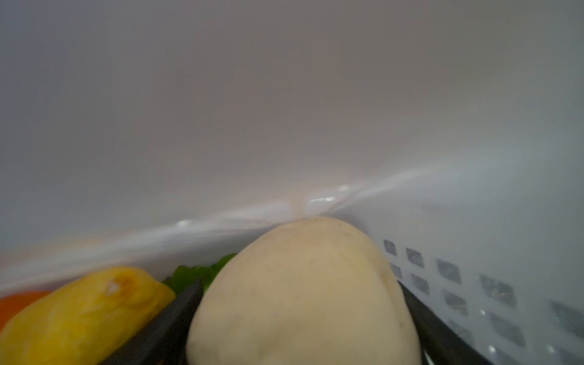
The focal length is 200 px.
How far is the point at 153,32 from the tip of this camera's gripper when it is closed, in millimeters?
147

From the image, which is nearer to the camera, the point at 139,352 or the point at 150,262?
the point at 139,352

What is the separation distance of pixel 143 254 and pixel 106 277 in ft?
0.130

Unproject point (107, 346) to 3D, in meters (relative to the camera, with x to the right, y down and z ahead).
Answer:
(-0.060, 0.051, 0.066)

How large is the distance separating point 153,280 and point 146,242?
3.8 centimetres

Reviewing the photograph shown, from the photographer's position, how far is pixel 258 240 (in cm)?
8.5

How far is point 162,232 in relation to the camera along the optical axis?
0.114m

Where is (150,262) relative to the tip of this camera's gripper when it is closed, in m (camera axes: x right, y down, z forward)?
(-0.080, -0.005, 0.020)

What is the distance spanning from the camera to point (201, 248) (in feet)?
0.377

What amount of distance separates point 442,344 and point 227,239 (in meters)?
0.099

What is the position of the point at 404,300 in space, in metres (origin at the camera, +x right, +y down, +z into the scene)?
(0.042, 0.045, 0.079)

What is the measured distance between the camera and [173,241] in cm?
11.5

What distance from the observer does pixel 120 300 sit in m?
0.073

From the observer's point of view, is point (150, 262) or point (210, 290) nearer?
point (210, 290)

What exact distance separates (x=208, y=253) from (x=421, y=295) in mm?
126

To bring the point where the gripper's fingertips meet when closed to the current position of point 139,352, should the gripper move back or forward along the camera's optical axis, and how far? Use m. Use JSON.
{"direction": "back", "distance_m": 0.037}

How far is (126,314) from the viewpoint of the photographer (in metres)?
0.072

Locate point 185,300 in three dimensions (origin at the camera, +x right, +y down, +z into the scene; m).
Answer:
(-0.042, 0.045, 0.078)

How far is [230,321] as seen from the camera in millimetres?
65

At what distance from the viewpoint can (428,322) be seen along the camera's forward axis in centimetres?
6.8

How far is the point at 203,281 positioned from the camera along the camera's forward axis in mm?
102

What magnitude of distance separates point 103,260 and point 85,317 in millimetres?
60

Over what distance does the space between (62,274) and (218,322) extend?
11.4 centimetres
